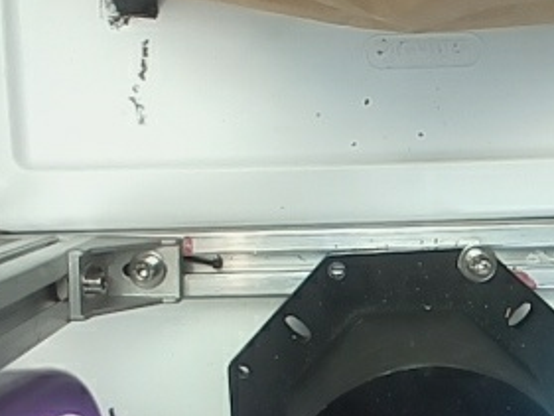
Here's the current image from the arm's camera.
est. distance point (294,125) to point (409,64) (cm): 5
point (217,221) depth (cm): 28
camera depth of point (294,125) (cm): 27
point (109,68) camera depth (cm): 28
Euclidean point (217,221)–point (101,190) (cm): 5
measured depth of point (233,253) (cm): 28
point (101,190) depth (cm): 28
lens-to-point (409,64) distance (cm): 27
